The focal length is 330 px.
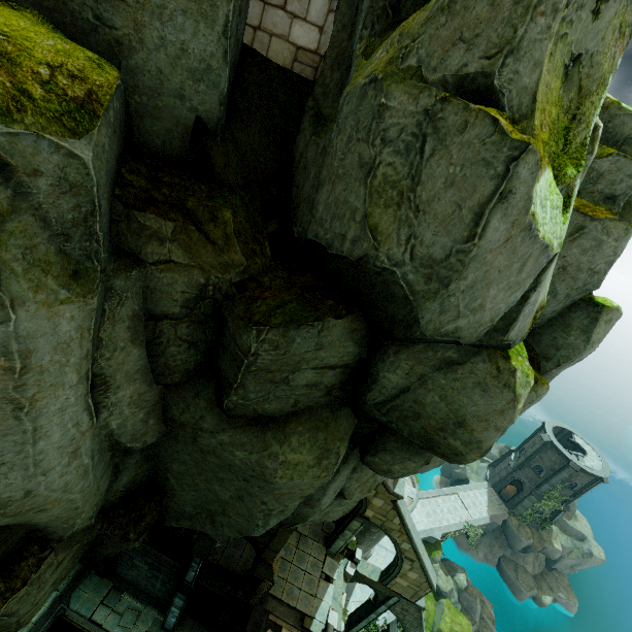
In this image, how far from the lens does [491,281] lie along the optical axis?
2.97 metres

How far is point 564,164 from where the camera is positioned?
317 centimetres

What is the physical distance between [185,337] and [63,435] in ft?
5.02

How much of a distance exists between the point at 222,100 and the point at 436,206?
105 inches

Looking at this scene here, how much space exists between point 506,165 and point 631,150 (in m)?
8.12

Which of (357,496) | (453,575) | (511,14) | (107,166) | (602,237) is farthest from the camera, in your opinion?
(453,575)

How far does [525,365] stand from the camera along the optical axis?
4394 millimetres

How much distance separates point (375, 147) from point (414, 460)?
4.93m

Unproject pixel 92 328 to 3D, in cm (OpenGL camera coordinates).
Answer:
(-208, -12, -303)

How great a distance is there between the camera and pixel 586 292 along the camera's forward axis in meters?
7.73

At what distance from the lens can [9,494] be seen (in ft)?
10.5

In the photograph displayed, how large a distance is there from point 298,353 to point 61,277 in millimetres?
2251

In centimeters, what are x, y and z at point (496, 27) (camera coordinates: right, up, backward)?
(122, 195, -226)

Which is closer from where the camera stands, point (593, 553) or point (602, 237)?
point (602, 237)

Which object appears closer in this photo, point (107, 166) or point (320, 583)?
point (107, 166)

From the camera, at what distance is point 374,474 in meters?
8.58

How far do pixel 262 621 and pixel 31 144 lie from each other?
21.8m

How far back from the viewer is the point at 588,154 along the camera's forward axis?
4.55 meters

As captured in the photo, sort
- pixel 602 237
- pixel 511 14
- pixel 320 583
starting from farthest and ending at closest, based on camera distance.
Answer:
1. pixel 320 583
2. pixel 602 237
3. pixel 511 14

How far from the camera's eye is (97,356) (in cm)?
339

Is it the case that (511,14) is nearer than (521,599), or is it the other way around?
(511,14)

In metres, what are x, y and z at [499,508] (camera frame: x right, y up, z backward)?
(21.19, -22.33, -38.56)

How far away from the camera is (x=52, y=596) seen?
1920cm
